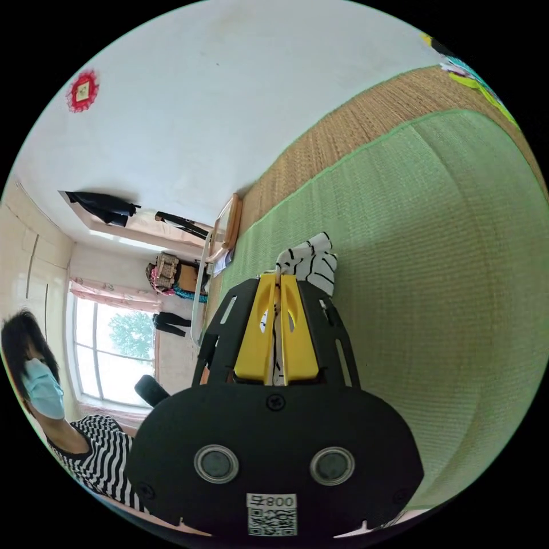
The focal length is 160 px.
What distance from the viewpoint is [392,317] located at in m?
0.22

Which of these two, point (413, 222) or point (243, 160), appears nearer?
point (413, 222)

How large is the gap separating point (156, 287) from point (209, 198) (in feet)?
6.44

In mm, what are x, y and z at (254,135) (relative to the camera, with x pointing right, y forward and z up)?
(-105, 552, 654)

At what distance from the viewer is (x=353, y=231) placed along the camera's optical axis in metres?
0.32

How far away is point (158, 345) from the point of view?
268.6cm

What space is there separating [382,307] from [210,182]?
1089mm

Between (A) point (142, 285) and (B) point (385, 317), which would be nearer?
(B) point (385, 317)

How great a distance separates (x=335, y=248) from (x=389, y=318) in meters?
0.19

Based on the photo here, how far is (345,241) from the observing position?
1.083 feet

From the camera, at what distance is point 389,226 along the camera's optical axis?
0.809 feet

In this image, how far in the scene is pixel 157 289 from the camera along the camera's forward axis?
2147 millimetres

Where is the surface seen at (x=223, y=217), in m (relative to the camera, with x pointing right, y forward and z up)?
(-0.372, 1.037, 0.436)

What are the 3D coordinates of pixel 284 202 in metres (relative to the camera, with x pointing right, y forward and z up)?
(0.027, 0.556, 0.287)

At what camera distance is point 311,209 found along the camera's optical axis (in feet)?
1.42

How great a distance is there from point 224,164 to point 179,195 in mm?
491

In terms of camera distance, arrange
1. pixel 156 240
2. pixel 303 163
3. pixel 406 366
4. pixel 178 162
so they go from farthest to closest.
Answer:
pixel 156 240 > pixel 178 162 > pixel 303 163 > pixel 406 366

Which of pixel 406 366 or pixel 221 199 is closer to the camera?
pixel 406 366

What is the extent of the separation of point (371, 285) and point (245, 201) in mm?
910

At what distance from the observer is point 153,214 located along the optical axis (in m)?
1.24

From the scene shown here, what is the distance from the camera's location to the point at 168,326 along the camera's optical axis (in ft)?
9.05

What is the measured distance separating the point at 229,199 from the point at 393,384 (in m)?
1.24

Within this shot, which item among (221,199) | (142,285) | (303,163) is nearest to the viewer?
(303,163)
